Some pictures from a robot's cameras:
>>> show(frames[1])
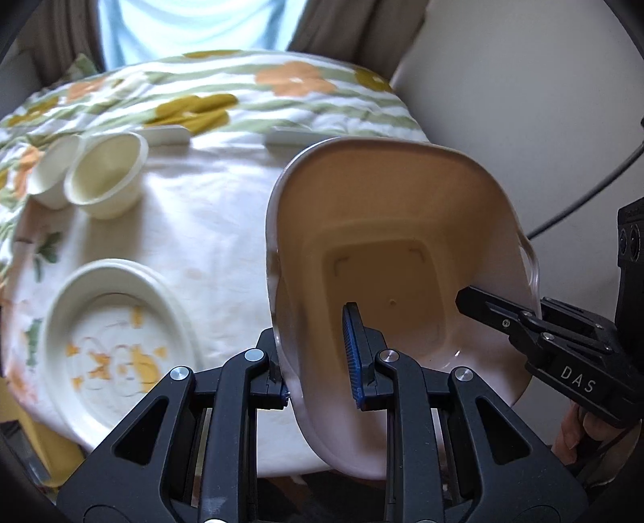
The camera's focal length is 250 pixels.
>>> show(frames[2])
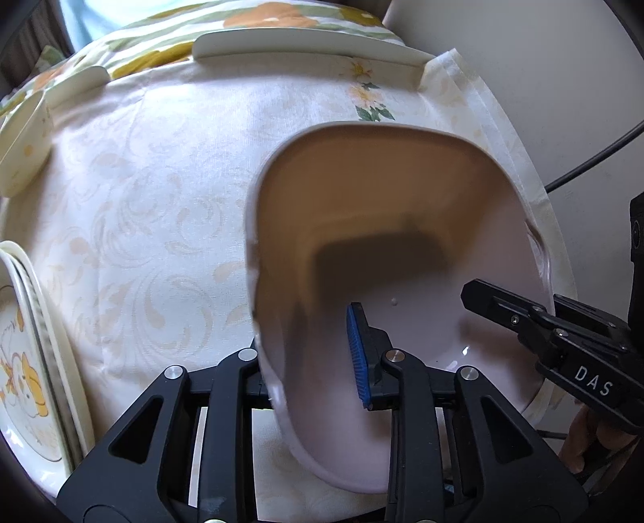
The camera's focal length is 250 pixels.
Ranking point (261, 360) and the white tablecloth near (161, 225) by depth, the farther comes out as the white tablecloth near (161, 225).
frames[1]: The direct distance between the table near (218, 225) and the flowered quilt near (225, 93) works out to sixty-six centimetres.
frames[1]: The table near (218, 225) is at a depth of twenty-eight centimetres.
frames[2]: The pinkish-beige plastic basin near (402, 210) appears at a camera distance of fifteen centimetres.
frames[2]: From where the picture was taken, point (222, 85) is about nineteen centimetres away.
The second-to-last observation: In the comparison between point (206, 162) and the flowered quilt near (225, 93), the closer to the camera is point (206, 162).
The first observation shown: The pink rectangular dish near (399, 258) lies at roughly sixteen centimetres from the camera.
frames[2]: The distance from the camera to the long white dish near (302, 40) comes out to twenty centimetres.
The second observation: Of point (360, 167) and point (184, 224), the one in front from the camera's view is point (360, 167).
